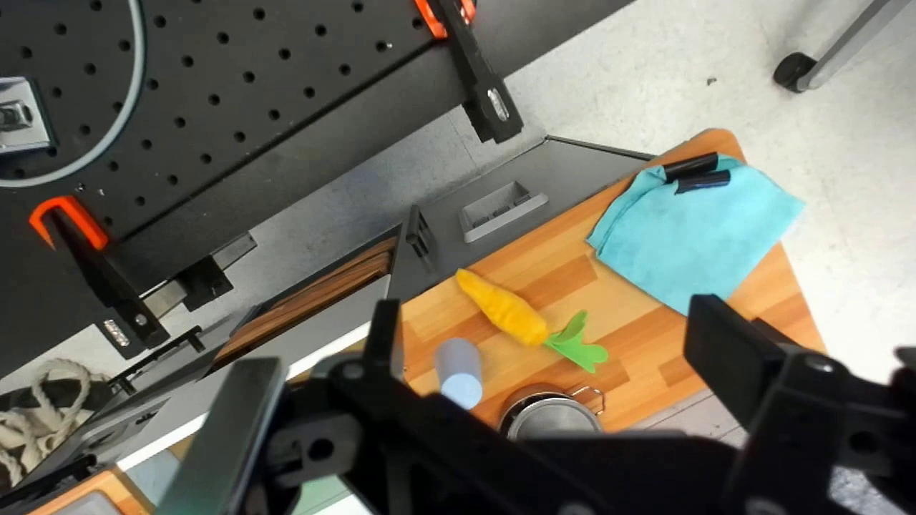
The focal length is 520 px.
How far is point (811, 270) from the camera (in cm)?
114.6
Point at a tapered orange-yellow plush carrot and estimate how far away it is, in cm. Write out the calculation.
Location: (504, 306)
Endpoints: (455, 277), (547, 338)
Apparent size = √((547 - 455)² + (338 - 277)²) = 110 px
Physical size ≈ 10.8 cm
Distance from the camera = focal length · physical size / apparent size = 520 · 10.8 / 110 = 51.1 cm
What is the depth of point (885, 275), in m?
1.157
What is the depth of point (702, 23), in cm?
99.1
